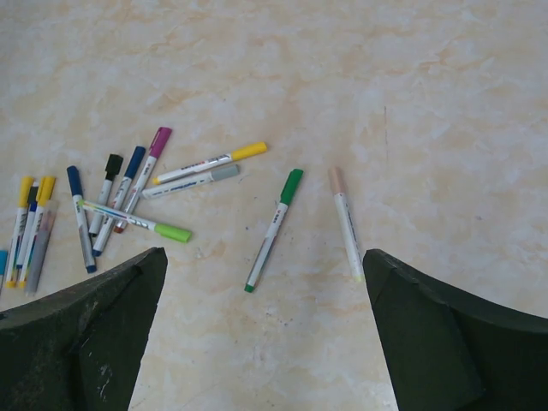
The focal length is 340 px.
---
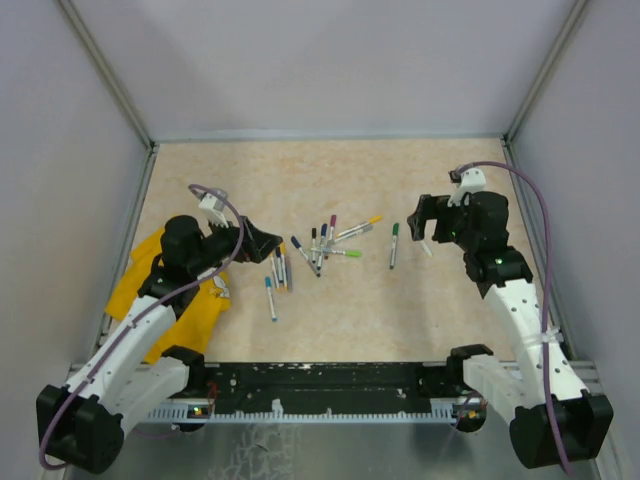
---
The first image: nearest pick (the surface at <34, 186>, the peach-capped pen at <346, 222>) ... the peach-capped pen at <346, 222>
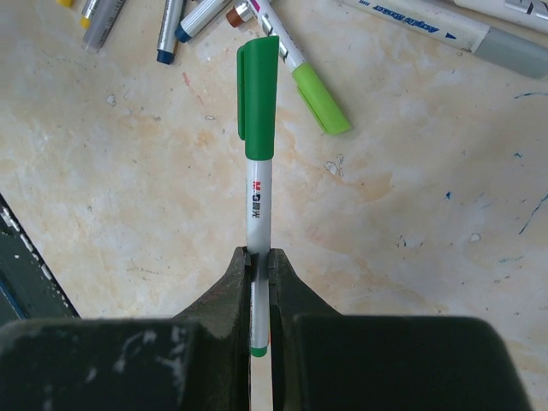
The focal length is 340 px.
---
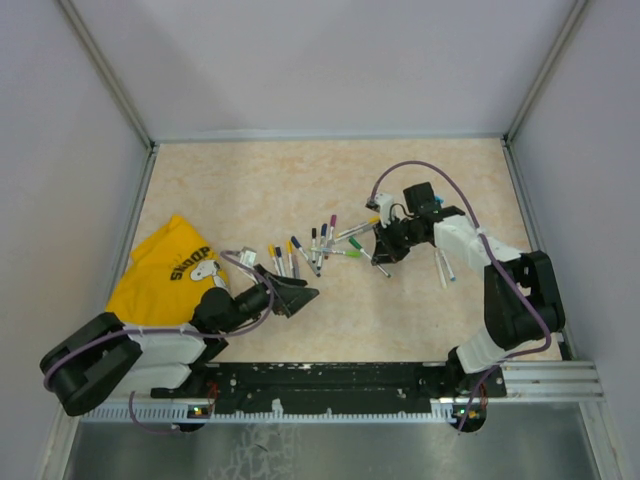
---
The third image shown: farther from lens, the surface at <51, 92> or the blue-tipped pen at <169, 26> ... the surface at <51, 92>
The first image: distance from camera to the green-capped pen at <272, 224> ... 14 in
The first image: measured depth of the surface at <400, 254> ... 13 in
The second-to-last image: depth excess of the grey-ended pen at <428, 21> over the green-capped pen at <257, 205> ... 1 in
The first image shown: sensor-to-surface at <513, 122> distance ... 14 in
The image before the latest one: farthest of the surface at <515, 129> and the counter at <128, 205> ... the counter at <128, 205>
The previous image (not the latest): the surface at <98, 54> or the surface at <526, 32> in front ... the surface at <526, 32>
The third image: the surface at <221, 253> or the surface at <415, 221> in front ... the surface at <415, 221>
